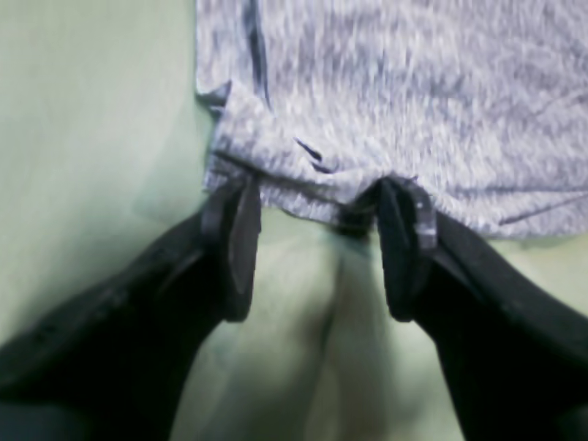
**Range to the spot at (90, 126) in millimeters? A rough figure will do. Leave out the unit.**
113

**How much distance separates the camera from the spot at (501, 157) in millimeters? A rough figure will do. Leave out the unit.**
142

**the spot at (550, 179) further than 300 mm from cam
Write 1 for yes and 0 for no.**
0

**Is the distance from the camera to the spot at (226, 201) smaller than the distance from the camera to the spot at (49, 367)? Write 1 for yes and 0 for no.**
0

